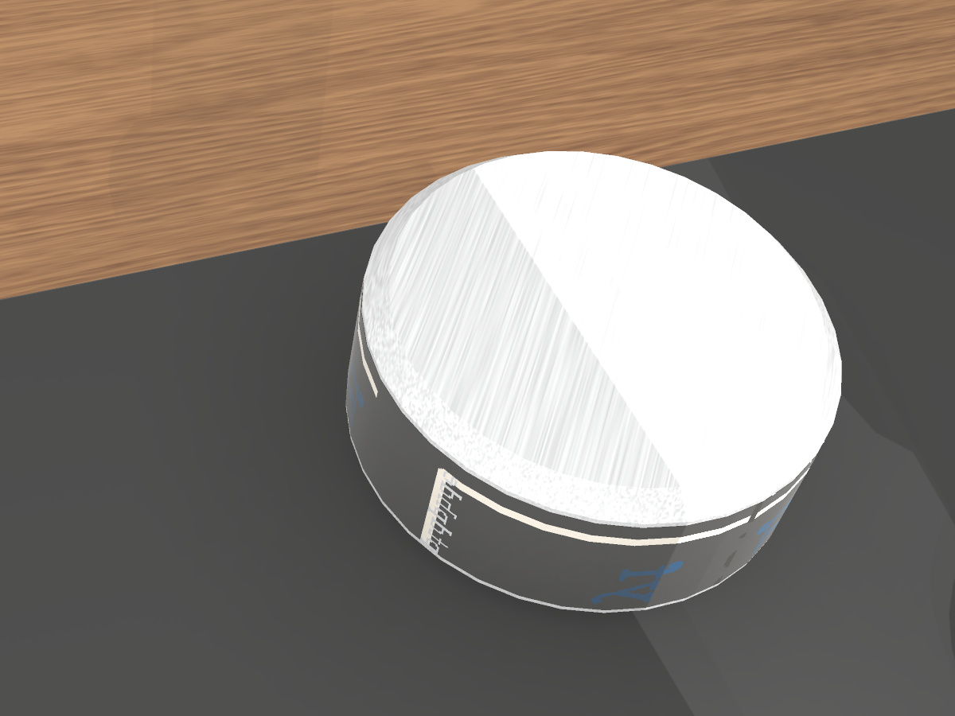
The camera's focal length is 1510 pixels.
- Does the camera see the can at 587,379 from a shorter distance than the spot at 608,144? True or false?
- True.
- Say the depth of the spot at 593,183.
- 27.9 cm.
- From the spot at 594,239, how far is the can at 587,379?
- 3.3 cm.
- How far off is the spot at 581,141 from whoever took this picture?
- 171.3 cm.
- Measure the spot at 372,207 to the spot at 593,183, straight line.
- 132.1 cm.
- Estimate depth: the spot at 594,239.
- 26.9 cm.
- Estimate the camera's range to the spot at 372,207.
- 158.7 cm.
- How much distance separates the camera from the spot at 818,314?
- 26.7 cm.
